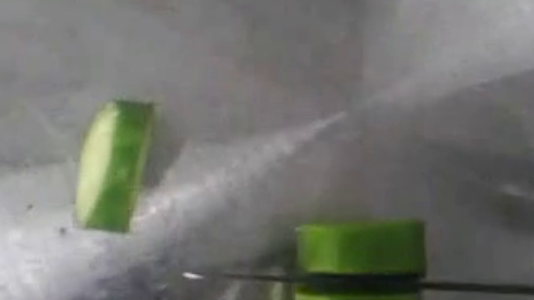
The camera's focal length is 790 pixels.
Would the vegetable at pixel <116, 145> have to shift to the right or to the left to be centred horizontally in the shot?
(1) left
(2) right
2
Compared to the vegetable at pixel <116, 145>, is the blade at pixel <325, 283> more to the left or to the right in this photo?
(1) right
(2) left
1
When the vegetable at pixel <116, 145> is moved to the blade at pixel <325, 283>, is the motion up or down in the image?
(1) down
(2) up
1
